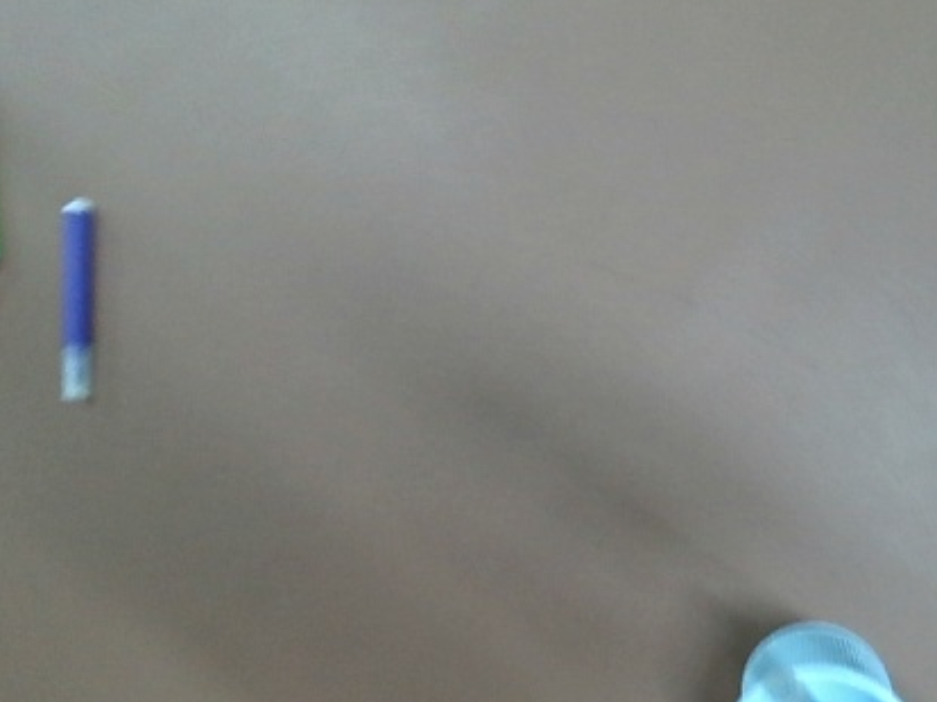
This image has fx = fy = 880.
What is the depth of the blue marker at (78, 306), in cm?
59.3
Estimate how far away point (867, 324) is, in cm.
47.2
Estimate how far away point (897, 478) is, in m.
0.470
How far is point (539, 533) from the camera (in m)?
0.521
